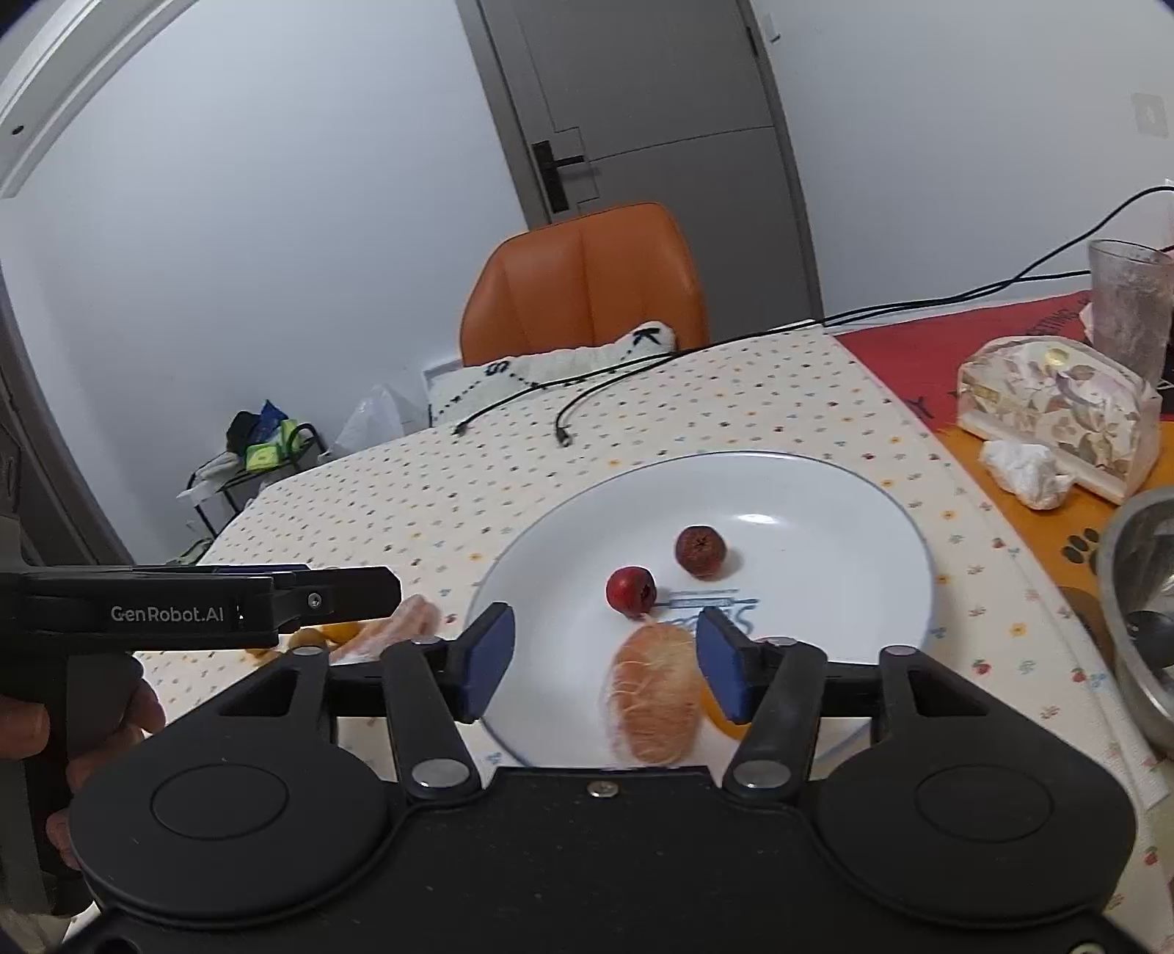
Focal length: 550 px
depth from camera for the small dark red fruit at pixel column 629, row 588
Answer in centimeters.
25.8 cm.
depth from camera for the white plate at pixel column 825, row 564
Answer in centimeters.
24.5 cm.
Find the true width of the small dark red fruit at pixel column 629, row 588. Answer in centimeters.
2.4 cm.
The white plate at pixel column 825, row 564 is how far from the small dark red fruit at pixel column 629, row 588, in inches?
3.7 in.
